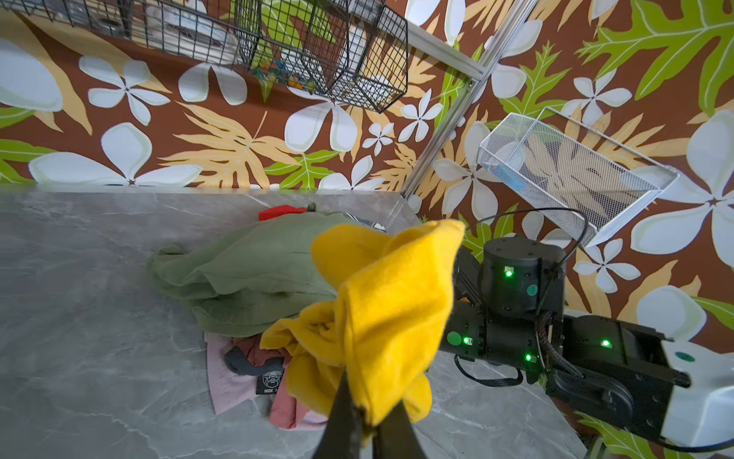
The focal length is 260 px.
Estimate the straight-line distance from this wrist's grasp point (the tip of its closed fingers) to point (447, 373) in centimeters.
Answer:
47.4

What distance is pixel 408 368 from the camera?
0.08m

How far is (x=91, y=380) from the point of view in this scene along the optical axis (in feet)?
0.94

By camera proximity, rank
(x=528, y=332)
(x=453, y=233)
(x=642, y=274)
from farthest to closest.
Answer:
(x=642, y=274) > (x=528, y=332) > (x=453, y=233)

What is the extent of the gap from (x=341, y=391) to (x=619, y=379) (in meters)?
0.25

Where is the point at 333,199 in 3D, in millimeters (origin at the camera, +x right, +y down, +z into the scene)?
(-87, -70, 702)

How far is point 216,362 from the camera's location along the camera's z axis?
34.5 centimetres

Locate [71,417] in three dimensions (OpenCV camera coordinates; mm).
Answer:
(-303, 184, 264)

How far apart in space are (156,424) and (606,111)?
2.761 ft

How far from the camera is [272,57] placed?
1.423 ft

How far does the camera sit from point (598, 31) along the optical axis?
0.50 m

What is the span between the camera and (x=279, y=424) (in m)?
0.33

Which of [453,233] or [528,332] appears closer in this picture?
[453,233]

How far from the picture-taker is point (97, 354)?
302mm

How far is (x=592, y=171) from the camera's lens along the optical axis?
0.52 m

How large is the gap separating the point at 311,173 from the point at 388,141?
0.760 ft

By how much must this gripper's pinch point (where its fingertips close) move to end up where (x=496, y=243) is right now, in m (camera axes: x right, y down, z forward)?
(0.136, -0.035, 0.172)

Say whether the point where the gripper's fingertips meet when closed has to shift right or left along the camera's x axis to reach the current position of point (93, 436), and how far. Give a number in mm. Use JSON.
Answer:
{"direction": "left", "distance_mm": 277}

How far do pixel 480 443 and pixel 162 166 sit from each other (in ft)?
2.41

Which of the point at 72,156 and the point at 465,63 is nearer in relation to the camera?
the point at 72,156

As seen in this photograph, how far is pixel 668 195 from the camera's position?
1.442ft

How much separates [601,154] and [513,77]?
0.27 m

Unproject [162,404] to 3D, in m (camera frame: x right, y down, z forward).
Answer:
(-0.236, 0.193, 0.298)

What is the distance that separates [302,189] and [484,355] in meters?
0.56

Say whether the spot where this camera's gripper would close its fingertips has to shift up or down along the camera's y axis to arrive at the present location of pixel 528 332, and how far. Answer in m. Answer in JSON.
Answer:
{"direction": "down", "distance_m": 0.046}

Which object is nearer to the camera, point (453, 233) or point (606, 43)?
point (453, 233)

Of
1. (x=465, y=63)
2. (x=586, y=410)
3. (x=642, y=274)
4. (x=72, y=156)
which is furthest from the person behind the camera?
(x=465, y=63)
